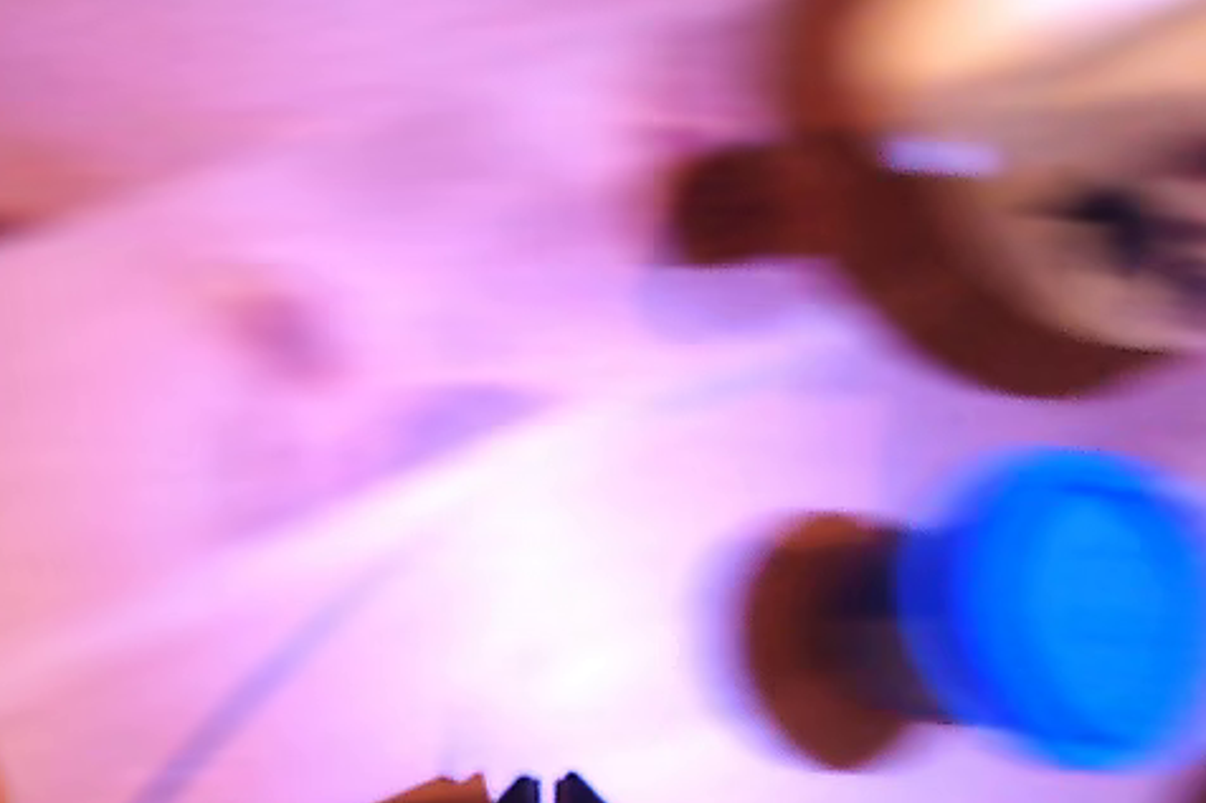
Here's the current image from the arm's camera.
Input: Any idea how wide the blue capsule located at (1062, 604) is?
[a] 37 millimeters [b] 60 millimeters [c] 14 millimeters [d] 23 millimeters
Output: [a]
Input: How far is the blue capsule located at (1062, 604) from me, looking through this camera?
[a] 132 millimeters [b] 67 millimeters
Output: [a]
